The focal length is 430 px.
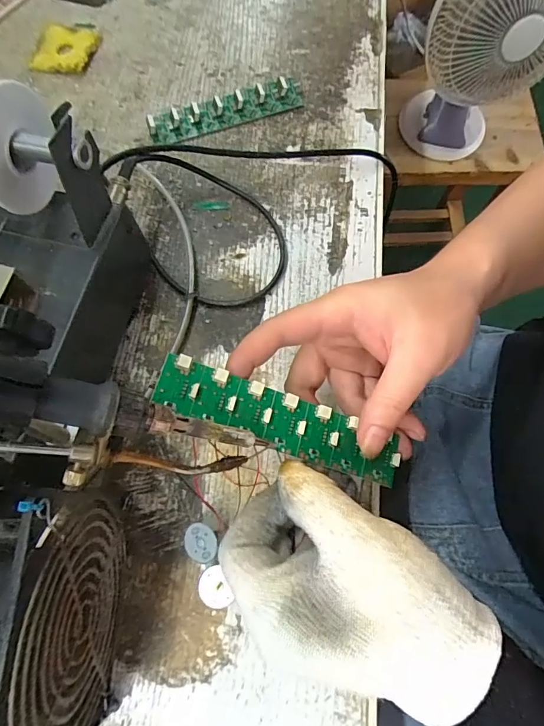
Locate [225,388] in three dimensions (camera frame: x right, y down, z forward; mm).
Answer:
(-24, 13, 220)

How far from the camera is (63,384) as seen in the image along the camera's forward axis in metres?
0.166

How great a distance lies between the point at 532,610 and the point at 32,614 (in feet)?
1.137

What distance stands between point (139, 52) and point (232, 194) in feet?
0.614

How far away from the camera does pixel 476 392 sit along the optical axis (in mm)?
412

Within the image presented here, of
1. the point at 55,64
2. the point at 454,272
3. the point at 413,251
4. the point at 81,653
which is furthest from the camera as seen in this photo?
the point at 413,251

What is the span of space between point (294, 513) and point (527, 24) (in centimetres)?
63.7

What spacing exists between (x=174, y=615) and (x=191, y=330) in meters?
0.188

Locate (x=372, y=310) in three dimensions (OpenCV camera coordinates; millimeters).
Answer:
(54, -28, 230)

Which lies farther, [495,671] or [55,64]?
[55,64]

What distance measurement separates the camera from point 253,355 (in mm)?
228

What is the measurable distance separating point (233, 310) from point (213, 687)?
240mm

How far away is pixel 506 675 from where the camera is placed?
16.9 centimetres

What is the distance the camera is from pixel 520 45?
528 millimetres

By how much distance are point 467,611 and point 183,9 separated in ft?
1.803

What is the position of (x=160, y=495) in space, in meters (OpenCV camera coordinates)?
(-0.074, 0.088, 0.283)

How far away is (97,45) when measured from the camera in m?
0.411

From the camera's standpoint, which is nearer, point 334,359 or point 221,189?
point 334,359

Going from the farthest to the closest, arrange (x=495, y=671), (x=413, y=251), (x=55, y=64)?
(x=413, y=251)
(x=55, y=64)
(x=495, y=671)

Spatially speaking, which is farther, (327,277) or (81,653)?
(327,277)

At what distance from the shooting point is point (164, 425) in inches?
7.26

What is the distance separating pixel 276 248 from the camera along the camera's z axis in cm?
34.0

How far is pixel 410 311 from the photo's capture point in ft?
0.746
